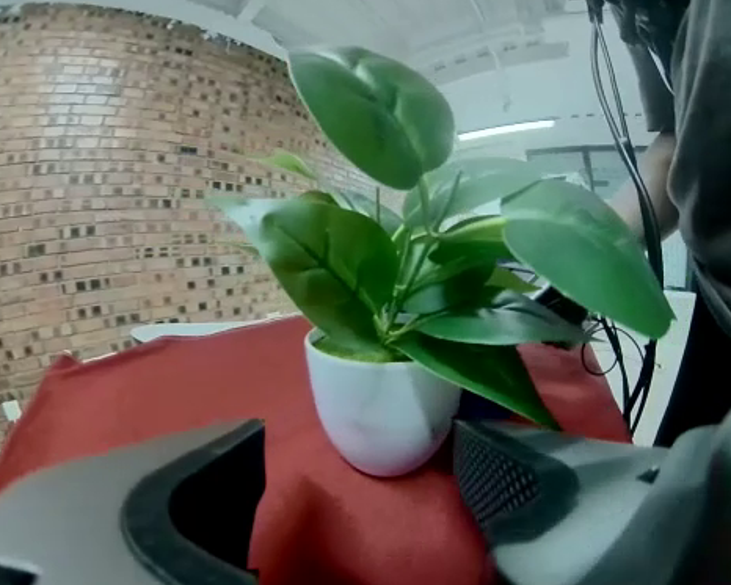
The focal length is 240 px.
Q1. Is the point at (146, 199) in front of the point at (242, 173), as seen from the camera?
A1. Yes

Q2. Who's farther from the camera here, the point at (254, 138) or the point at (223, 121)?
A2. The point at (254, 138)

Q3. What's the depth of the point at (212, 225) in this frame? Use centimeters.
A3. 135 centimetres

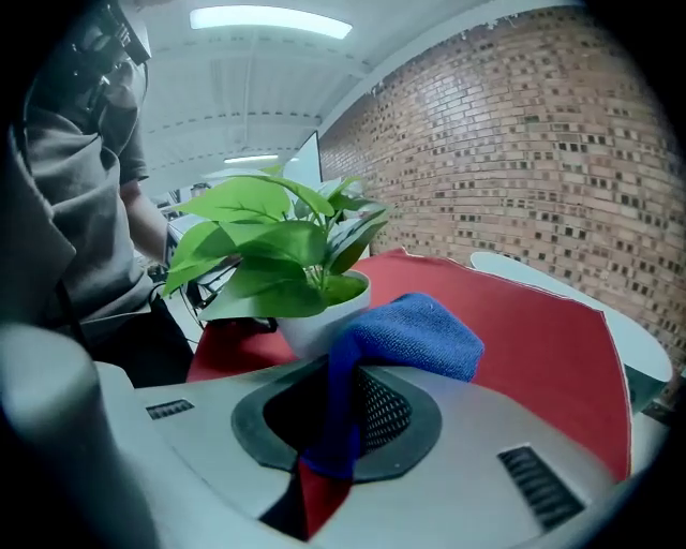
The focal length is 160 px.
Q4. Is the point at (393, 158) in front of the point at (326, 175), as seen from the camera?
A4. Yes

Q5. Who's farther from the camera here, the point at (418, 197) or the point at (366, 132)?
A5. The point at (366, 132)

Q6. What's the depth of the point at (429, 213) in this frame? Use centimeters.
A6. 147 centimetres

